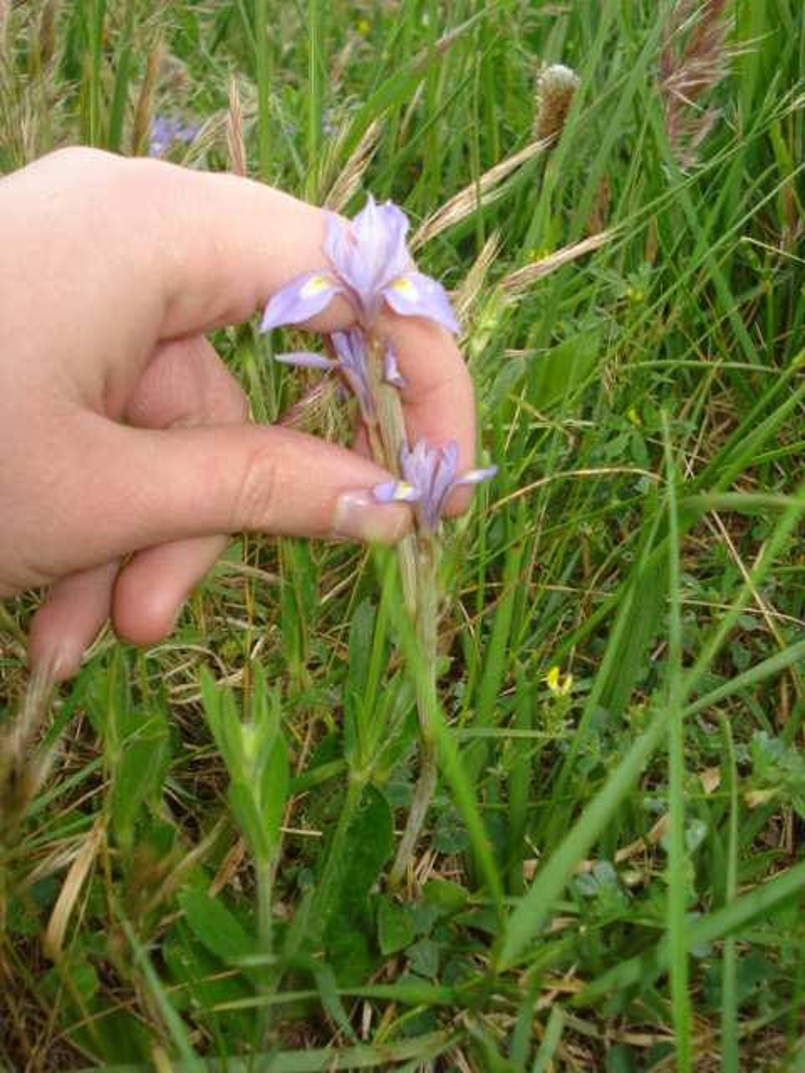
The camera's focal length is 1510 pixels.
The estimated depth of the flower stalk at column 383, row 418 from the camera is 314 mm.
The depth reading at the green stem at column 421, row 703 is 300 mm.
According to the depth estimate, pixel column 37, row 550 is 305 mm from the camera.
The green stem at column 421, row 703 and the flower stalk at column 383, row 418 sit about 60 mm from each other.
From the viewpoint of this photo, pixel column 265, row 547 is 412 mm away.
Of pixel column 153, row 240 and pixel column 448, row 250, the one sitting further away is pixel column 448, row 250.
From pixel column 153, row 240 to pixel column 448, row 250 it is 158 mm.
